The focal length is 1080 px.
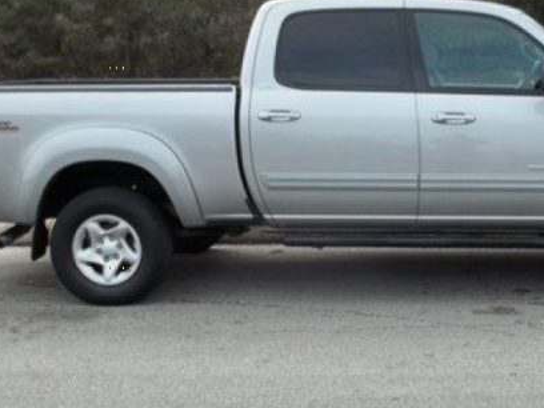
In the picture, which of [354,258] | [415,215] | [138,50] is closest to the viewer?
[415,215]

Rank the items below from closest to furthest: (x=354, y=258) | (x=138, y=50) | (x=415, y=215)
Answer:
(x=415, y=215) → (x=354, y=258) → (x=138, y=50)

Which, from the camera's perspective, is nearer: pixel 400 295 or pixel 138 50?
pixel 400 295

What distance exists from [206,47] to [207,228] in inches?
320

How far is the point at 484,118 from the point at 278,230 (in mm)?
1528

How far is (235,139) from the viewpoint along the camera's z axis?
22.3 feet

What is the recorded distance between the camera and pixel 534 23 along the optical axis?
684 cm

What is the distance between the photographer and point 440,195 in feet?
22.1

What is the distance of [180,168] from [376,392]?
7.35 feet

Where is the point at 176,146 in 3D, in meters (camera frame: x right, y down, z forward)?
(-0.60, -0.36, 6.87)

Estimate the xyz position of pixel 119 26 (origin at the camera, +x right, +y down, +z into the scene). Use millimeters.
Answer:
(-2040, -2394, 14748)

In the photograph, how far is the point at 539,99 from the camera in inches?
261

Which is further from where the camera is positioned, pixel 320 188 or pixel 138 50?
pixel 138 50

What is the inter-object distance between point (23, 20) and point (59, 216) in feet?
29.8

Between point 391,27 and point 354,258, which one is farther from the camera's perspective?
point 354,258

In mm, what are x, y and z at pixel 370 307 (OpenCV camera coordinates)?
(631, 666, 6923)

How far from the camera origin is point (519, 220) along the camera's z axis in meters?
6.73

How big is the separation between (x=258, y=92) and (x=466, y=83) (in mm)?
1321

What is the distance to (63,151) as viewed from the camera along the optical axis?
691 centimetres

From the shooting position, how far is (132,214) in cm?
702

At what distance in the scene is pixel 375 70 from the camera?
271 inches

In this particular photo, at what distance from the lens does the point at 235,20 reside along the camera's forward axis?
599 inches

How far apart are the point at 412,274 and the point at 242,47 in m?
7.77
